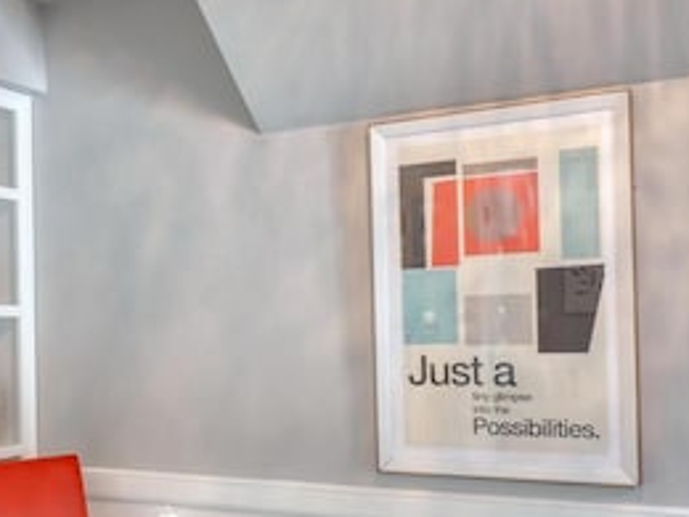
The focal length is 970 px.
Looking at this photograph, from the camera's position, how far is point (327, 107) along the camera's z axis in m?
3.00

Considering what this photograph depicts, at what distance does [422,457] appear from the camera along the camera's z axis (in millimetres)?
2857

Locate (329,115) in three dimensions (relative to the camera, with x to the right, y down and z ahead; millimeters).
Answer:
(-54, -432, 3021)

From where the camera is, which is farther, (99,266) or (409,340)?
(99,266)

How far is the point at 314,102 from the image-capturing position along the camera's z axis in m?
3.00

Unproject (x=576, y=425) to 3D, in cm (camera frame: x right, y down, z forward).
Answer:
(61, 45, 271)

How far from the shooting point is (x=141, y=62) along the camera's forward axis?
3.34m

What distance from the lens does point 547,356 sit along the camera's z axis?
274 centimetres

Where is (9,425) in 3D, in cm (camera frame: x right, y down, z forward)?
(-125, 62, 345)

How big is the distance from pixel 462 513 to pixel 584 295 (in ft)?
2.27

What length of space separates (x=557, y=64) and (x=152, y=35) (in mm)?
1369

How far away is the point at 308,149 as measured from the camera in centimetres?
308

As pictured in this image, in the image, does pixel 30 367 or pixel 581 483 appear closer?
pixel 581 483

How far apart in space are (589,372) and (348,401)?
70 cm

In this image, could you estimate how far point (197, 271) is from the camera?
3232mm

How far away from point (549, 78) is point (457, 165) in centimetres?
33

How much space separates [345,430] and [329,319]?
345 mm

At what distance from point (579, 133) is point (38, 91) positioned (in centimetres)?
190

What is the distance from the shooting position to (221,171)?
320cm

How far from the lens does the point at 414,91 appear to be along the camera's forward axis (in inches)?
114
